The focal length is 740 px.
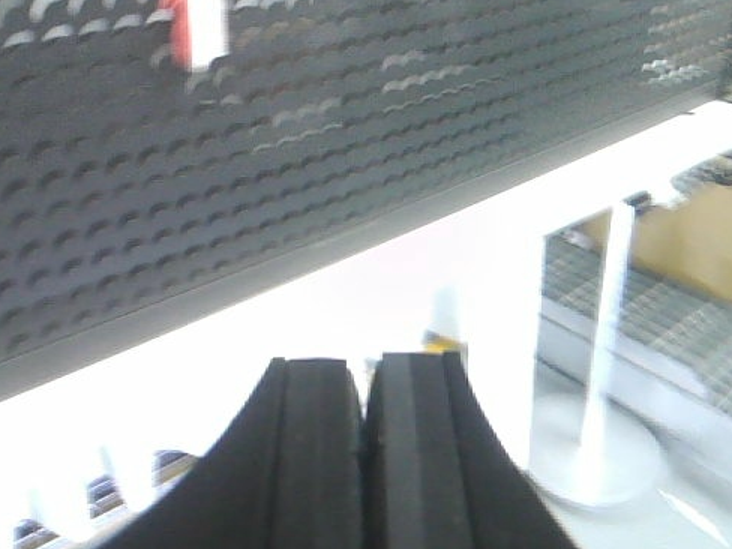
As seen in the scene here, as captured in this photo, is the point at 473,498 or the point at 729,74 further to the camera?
the point at 729,74

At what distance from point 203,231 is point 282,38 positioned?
11.3 centimetres

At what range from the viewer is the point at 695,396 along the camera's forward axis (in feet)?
4.54

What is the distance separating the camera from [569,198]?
1.916ft

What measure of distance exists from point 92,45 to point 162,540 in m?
0.30

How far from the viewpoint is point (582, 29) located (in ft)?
1.79

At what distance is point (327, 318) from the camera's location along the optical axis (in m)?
0.46

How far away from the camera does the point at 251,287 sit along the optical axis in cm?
44.7

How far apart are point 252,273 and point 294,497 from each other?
36.7 centimetres

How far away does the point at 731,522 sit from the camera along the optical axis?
1.34 meters

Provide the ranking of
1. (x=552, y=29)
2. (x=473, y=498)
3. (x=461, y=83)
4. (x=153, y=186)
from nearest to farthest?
(x=473, y=498), (x=153, y=186), (x=461, y=83), (x=552, y=29)

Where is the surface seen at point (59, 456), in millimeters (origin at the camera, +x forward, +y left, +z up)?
(373, 150, -89)

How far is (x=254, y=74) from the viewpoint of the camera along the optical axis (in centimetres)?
38.2

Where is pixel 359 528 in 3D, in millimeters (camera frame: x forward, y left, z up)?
(78, 1, -26)

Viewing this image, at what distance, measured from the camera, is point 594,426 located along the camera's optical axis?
4.834 ft

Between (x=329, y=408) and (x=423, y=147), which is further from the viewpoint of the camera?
(x=423, y=147)

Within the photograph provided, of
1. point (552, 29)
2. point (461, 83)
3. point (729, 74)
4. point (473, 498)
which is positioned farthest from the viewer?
point (729, 74)

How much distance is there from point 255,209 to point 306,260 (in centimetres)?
5.9

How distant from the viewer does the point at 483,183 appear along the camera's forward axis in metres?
0.55

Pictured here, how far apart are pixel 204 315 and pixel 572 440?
46.56 inches

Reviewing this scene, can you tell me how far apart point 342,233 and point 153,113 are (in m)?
0.16

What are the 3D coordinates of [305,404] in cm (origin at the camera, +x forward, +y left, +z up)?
(9.7, 0.8, -1.7)

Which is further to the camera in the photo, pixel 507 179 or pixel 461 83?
pixel 507 179
